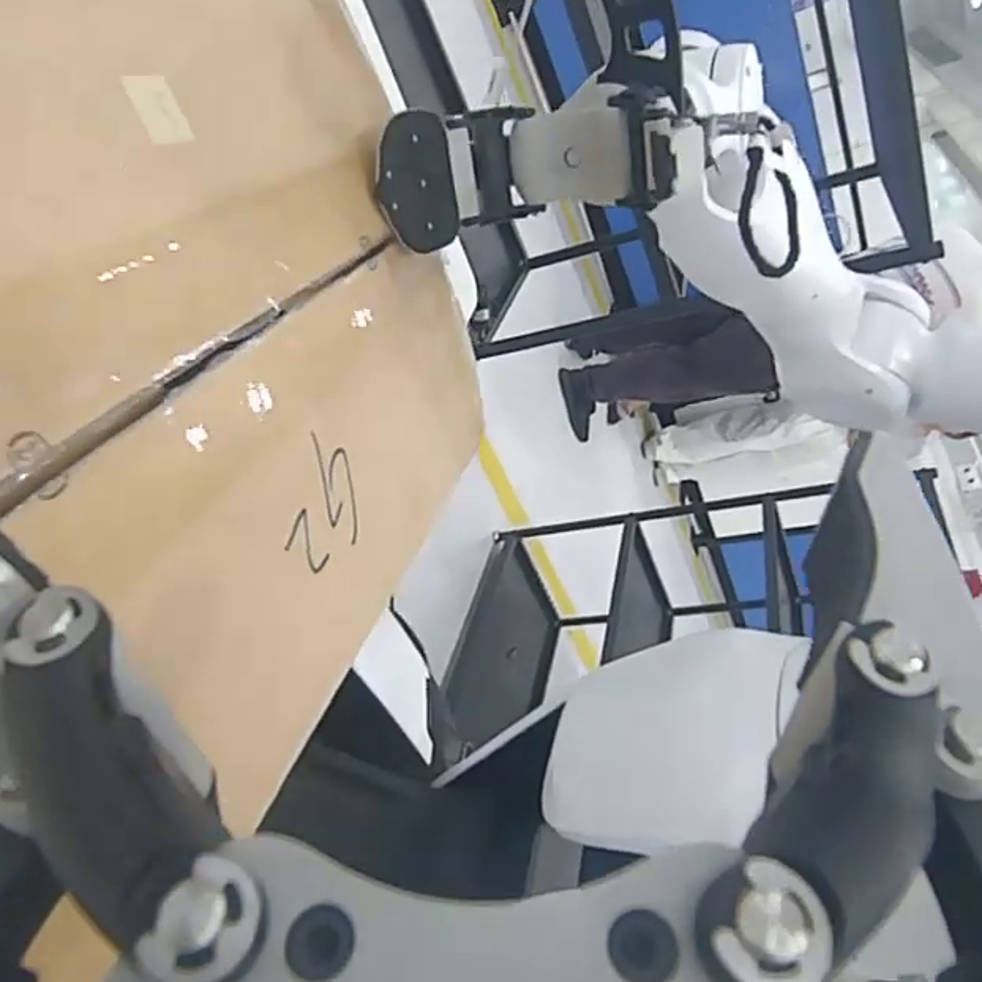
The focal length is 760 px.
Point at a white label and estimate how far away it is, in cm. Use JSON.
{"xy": [147, 93], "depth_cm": 21.3}
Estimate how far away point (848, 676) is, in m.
0.080
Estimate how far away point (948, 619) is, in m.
0.090
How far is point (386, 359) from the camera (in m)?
0.311
